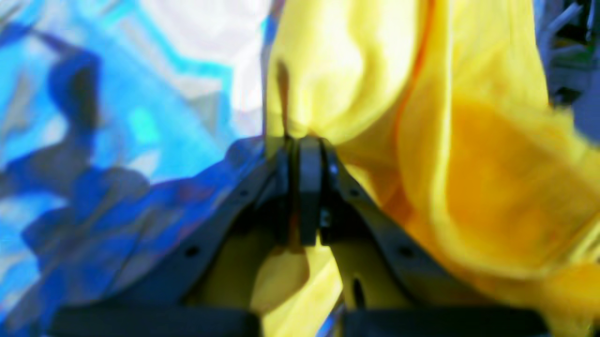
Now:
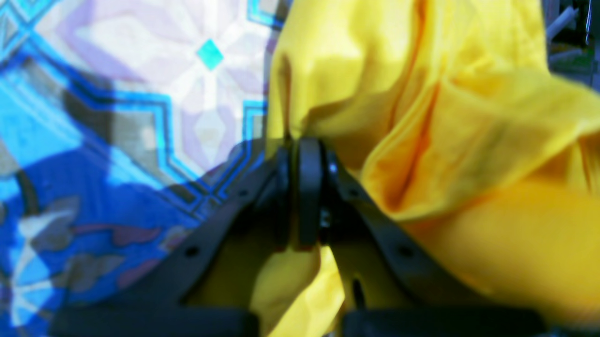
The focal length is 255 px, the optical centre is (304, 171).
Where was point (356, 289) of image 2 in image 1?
on the gripper
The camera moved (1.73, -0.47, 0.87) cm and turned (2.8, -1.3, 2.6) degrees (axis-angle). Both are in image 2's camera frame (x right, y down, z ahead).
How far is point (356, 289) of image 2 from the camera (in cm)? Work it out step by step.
In image 1: it moves with the camera, so can't triangulate
Depth by eye ≈ 8.1 cm
